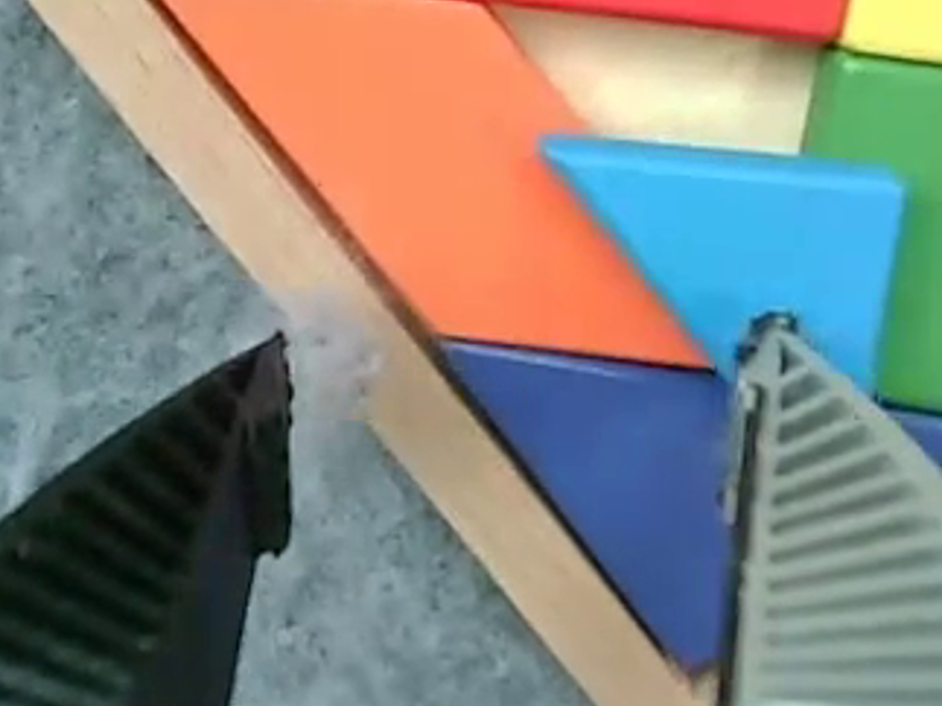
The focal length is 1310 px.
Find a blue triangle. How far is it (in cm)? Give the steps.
Position in the image: (736, 237)
Endpoints: (705, 349), (726, 152)
Apparent size = sqrt((726 - 705)^2 + (349 - 152)^2) = 198 px
True size ≈ 2.0 cm
Distance from the camera = focal length * true size / apparent size = 1310 * 2.0 / 198 = 13.2 cm
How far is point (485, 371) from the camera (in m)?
0.141
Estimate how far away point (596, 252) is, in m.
0.137
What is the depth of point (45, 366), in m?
0.157
